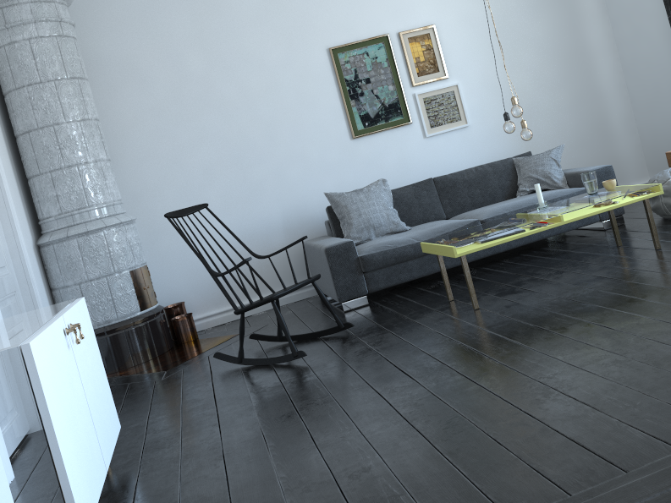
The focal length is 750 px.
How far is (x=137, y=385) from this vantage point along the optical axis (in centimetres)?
486

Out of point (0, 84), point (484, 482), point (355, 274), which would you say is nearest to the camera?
point (484, 482)

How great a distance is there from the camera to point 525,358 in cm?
319

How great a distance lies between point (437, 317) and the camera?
440 centimetres

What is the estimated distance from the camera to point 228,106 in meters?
6.21

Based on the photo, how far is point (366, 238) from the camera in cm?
577

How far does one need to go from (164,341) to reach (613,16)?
16.3 ft

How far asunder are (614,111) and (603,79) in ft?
1.07

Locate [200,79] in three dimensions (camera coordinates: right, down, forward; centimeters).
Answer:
(-112, -143, 616)

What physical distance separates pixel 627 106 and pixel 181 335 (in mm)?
4590

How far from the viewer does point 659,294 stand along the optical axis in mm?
3585

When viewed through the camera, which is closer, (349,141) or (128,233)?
(128,233)

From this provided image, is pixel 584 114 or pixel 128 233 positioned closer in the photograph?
pixel 128 233

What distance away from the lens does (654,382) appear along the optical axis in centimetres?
256

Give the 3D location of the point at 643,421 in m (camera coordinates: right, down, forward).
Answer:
(0.94, 0.52, 2.29)

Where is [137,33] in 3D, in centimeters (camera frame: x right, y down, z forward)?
(-162, -178, 604)

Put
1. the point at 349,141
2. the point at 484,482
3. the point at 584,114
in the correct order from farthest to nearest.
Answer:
the point at 584,114 > the point at 349,141 > the point at 484,482

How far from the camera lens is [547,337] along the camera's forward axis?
340 cm

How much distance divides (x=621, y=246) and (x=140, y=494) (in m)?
3.44

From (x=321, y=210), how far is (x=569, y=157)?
2.40 metres

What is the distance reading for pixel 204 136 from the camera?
20.3 ft

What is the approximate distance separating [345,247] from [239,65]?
6.55 ft
